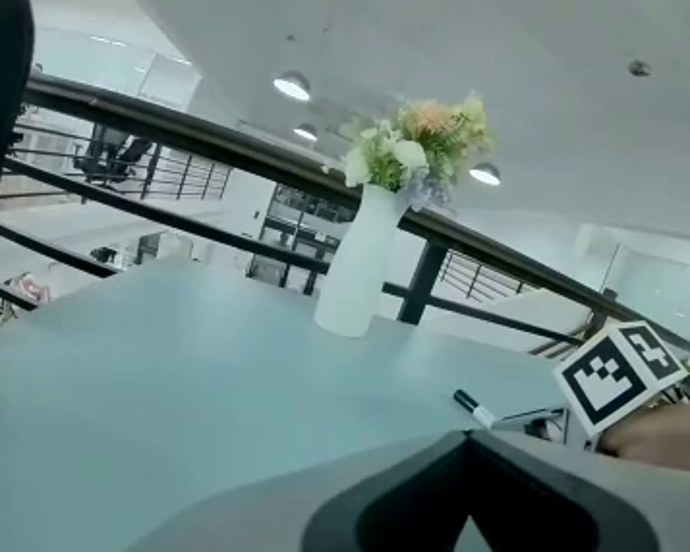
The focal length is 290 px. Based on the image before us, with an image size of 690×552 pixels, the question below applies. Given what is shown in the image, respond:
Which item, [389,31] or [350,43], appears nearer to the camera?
[389,31]

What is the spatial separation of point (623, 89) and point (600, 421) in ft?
13.423

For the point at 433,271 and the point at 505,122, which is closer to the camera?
the point at 433,271

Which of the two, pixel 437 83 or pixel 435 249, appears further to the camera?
pixel 437 83

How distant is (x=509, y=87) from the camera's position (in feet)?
10.416

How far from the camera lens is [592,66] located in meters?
2.034

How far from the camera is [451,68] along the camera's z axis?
3424 mm

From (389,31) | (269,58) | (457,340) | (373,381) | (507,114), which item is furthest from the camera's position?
(269,58)

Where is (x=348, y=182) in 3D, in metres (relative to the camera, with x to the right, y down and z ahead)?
(0.002, -0.153, 0.483)

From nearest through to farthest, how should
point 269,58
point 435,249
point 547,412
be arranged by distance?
1. point 547,412
2. point 435,249
3. point 269,58

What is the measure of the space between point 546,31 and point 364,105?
3.482 metres

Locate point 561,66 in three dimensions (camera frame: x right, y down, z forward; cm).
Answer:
(222.5, -256.9, 233.1)

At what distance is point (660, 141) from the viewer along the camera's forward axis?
2005 millimetres

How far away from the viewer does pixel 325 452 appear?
228mm

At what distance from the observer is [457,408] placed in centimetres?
33.9

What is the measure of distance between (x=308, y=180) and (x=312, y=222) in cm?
617.2

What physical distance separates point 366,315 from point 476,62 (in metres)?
4.145

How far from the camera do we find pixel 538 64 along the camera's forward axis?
2520mm

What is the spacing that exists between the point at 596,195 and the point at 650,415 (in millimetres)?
4396

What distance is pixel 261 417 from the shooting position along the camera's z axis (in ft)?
0.827

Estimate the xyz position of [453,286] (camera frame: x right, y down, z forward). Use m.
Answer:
(2.314, 0.221, 6.034)

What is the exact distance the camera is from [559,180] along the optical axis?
11.846ft

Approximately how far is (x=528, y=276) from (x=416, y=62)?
413.1cm
